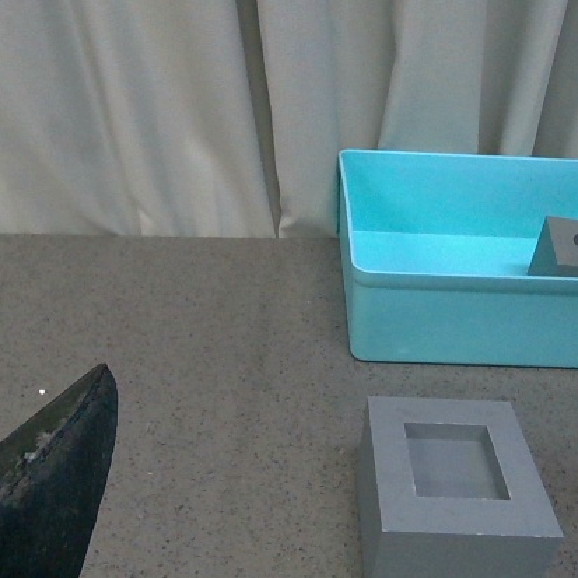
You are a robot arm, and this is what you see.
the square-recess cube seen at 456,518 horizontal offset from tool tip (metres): 0.075 to the right
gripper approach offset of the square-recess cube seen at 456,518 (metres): 0.104
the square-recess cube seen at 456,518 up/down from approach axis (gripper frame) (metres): 0.181 down
